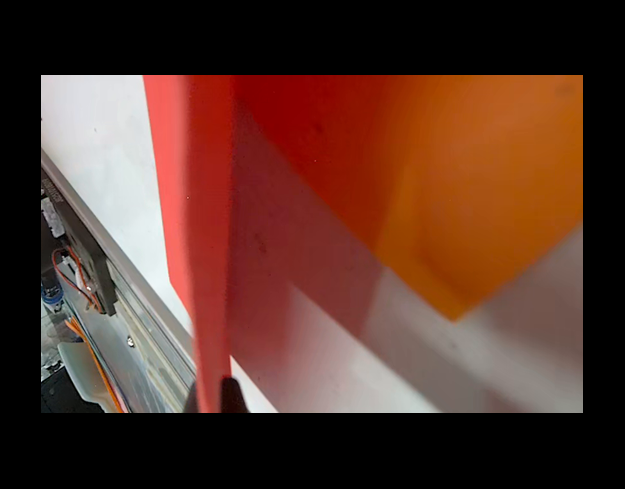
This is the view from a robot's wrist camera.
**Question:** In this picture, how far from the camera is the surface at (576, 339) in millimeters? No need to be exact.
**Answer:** 68 millimetres, roughly.

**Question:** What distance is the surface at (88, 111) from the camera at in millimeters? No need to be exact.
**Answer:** Roughly 186 millimetres.

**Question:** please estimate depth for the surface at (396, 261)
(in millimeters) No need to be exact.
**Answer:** About 85 millimetres.

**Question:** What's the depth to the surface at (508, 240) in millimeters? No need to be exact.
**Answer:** Around 66 millimetres.

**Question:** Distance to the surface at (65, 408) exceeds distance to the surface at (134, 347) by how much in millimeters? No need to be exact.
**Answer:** Estimated 871 millimetres.

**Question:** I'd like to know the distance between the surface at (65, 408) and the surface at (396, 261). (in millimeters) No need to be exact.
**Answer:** roughly 1404 millimetres

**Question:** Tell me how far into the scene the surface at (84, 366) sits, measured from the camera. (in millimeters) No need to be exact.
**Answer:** It's 658 millimetres away.

